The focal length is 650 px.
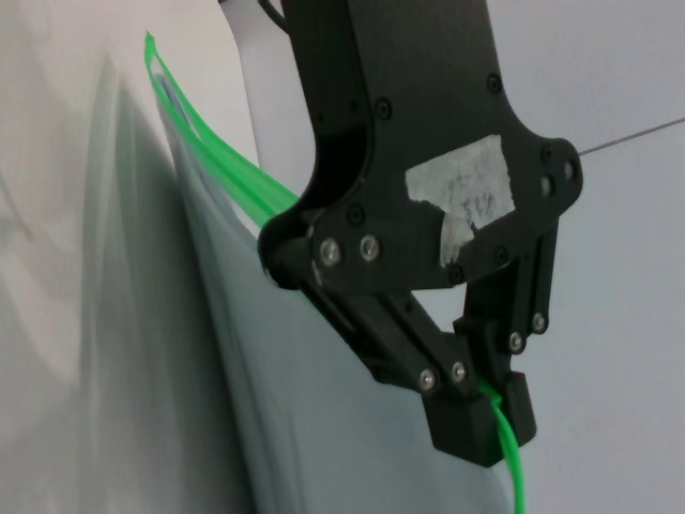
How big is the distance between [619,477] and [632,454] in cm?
1.6

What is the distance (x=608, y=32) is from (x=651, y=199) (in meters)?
0.149

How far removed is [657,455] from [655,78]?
0.934 ft

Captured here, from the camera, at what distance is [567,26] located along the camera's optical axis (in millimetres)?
547

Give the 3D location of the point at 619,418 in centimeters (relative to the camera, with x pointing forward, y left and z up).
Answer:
(41.9, -17.2, -10.2)

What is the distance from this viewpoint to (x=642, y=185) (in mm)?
488

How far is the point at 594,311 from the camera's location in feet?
1.497

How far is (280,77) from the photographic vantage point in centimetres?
65.4

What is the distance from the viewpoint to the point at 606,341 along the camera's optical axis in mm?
445

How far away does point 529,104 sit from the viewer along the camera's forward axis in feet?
1.767

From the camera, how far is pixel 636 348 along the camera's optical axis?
438 millimetres

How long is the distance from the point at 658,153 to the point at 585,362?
174 mm

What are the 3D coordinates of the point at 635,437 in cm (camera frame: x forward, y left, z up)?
(41.2, -17.9, -11.3)

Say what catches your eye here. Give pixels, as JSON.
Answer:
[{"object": "zipper", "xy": [213, 149]}, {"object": "bag", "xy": [320, 427]}]

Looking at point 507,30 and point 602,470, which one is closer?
point 602,470

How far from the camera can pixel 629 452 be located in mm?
409
